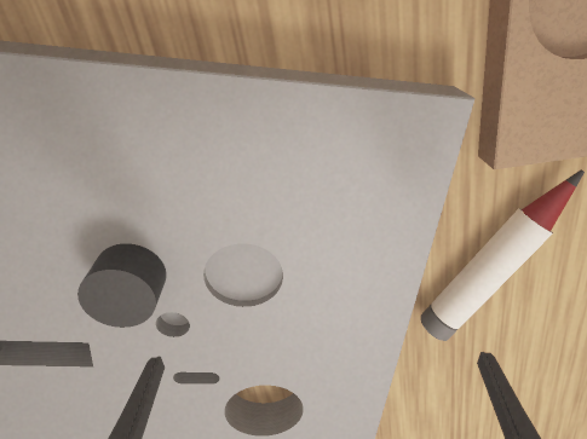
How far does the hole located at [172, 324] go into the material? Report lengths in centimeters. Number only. 0.6
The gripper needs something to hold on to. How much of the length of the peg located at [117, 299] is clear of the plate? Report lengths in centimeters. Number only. 1.5
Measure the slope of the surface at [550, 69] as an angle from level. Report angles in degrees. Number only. 0
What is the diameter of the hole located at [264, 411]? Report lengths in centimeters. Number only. 3.6
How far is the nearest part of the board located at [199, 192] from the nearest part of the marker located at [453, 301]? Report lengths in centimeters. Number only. 1.0
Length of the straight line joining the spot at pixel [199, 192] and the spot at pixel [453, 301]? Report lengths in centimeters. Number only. 11.2
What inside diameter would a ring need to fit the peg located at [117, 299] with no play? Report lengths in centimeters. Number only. 2.4
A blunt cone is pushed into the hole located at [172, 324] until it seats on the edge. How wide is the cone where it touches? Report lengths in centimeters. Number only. 1.3
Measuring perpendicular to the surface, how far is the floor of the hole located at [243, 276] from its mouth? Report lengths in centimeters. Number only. 0.3
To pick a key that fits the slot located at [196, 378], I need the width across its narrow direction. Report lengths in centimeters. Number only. 0.7
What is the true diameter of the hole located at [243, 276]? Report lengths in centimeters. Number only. 2.9
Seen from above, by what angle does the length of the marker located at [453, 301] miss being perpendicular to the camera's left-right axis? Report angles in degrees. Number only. 34
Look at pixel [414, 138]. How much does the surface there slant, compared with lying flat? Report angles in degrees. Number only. 0
